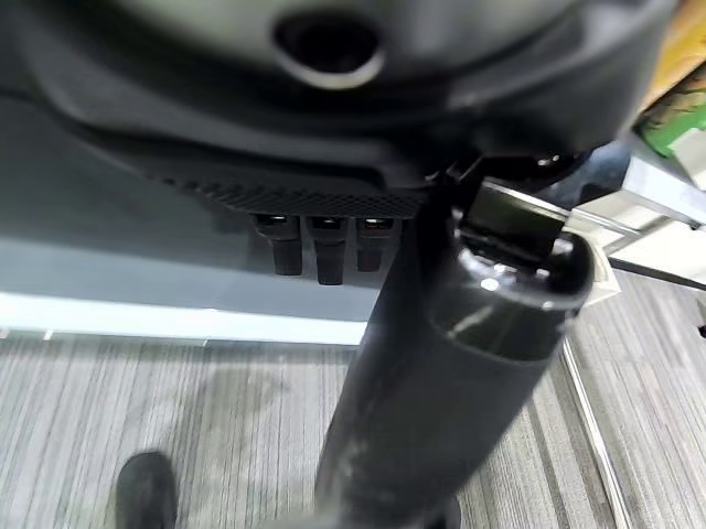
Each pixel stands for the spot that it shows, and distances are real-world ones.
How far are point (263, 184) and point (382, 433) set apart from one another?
59mm

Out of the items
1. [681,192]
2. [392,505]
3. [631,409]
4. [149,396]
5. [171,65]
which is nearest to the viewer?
[171,65]

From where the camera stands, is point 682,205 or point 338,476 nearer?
point 338,476

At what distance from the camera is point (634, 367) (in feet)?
3.387

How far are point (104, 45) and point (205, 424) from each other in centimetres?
61.6

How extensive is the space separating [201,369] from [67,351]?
0.631 ft

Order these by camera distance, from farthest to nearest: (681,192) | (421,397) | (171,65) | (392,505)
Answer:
(681,192) > (392,505) > (421,397) > (171,65)

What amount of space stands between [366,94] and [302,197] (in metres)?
0.028

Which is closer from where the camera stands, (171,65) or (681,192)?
(171,65)

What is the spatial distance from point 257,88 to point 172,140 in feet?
0.055

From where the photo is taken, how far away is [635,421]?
0.926 m

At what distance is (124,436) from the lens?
1.633 feet

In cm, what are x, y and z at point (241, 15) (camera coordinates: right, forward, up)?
(-1.5, 3.9, 3.1)

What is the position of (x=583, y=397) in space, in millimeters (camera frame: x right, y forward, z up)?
(455, 711, -253)

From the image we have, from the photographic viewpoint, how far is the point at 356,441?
0.084m

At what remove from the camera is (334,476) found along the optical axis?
98 millimetres

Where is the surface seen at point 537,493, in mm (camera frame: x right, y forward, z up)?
(368, 729, -469)

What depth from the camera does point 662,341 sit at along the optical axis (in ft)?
3.786

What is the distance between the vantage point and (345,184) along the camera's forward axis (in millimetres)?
63

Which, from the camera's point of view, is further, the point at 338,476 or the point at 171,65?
the point at 338,476

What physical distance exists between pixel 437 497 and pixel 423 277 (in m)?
0.059

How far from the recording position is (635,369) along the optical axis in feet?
3.368

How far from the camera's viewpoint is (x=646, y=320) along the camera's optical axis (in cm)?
117.9
